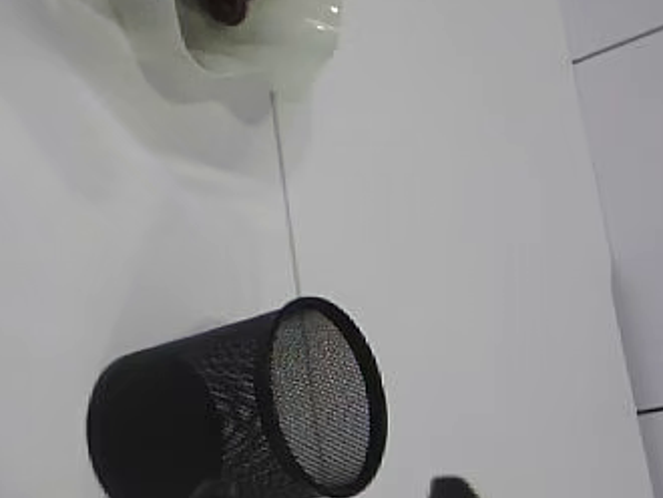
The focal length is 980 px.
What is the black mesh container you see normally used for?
Holding pens and pencils
the spot at (294, 9) vs the point at (292, 472), which is further away
The spot at (294, 9) sits farther back.
Depth of the point at (75, 211) from the viewer?
Looks like 45.6 cm.
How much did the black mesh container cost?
I can't tell from the photo
Please determine whether the point at (181, 304) is closer to the camera than the point at (573, 119).
yes
between the point at (282, 484) and the point at (173, 221) which is further from camera
The point at (173, 221) sits farther back.
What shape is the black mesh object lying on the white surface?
It is a cylinder with a round open end.
